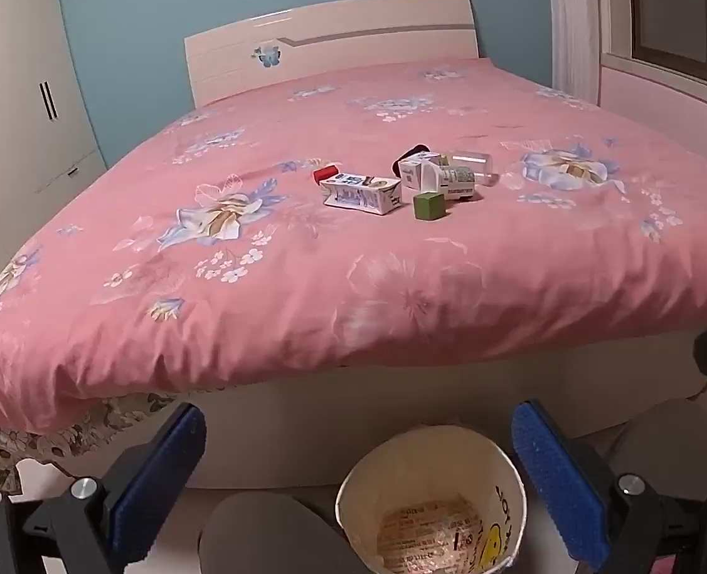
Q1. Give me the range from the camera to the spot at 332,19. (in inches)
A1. That's 72.7 in.

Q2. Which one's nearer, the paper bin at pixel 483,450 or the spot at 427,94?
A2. the paper bin at pixel 483,450

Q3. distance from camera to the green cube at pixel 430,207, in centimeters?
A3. 45.4 cm or so.

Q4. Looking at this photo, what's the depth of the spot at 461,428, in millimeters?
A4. Somewhere near 509 mm.

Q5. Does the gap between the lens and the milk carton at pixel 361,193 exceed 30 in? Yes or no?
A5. no

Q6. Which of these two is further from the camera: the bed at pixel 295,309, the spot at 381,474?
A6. The spot at 381,474 lies farther out.

